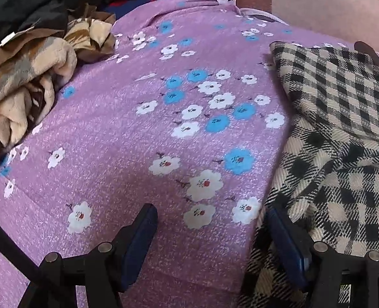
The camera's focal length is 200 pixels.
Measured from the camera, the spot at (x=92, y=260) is 2.6 in away.
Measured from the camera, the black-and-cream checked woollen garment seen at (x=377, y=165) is 4.2 in away.
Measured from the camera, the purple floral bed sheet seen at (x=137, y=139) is 6.7 in away.
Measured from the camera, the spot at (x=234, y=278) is 3.9 in away.
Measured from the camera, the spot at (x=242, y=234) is 4.5 in away.
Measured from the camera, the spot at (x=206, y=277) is 4.0 in away.
